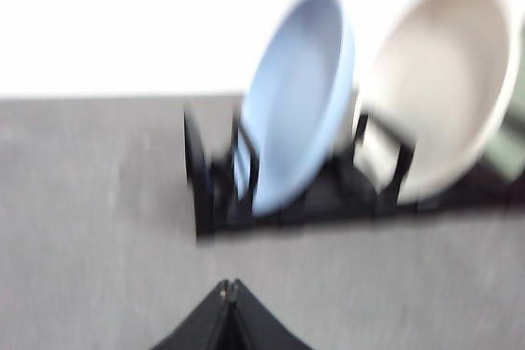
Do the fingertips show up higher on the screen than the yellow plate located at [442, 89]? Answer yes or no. No.
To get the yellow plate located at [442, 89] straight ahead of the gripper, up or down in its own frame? up
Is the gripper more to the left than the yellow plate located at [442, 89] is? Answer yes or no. Yes.
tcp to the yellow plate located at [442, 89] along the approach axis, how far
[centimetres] 33.1
